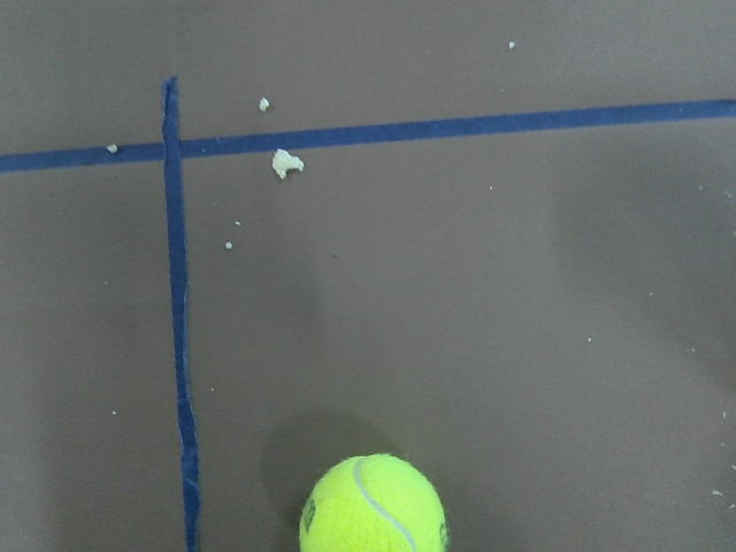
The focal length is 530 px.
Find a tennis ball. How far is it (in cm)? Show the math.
Position in the image: (372, 505)
Endpoints: (306, 503), (439, 503)
Size in the image = 439 - 306 = 133 px
True size: about 6.1 cm
Distance = focal length * true size / size in the image = 530 * 6.1 / 133 = 24.3 cm
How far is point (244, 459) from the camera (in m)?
0.289
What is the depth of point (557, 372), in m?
0.284
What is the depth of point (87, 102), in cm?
29.1
